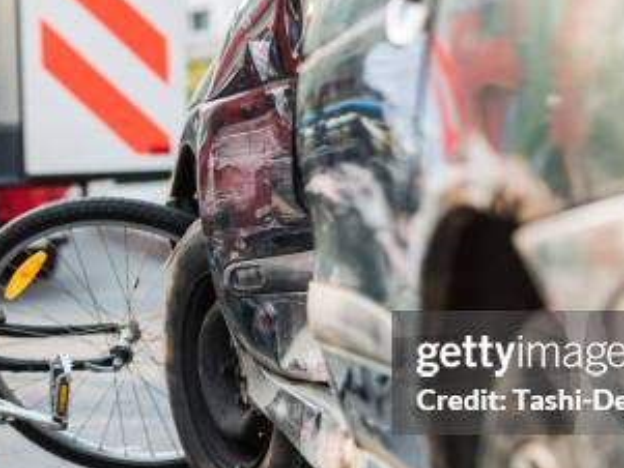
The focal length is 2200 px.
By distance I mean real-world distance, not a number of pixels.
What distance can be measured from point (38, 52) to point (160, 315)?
4060 millimetres

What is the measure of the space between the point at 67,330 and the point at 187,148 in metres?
0.69

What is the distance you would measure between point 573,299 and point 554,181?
14 cm

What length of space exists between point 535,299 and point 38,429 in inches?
122

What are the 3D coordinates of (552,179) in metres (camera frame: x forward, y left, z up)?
(2.31, -0.25, 0.06)

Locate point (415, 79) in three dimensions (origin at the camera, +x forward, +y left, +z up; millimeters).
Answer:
(2888, -136, 203)

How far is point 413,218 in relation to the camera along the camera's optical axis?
281 cm

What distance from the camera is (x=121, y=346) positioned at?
5.46 meters

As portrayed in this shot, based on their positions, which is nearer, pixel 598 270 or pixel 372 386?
pixel 598 270

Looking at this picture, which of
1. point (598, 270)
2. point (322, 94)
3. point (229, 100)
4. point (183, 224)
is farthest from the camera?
point (183, 224)

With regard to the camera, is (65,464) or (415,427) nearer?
(415,427)

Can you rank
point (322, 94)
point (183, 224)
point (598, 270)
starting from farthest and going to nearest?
point (183, 224) > point (322, 94) > point (598, 270)

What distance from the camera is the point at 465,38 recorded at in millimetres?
2663

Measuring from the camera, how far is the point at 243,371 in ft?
15.7

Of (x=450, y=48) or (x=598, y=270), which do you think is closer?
(x=598, y=270)

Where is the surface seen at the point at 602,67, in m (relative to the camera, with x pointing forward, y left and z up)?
(2.20, -0.29, 0.17)

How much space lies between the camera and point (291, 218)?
4.17m

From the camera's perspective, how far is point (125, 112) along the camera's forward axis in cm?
944

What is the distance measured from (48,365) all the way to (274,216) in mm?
1225

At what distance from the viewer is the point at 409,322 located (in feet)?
9.42

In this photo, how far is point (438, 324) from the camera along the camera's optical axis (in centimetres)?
277

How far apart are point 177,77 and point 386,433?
6412 mm

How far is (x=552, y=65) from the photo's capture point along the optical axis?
7.67ft
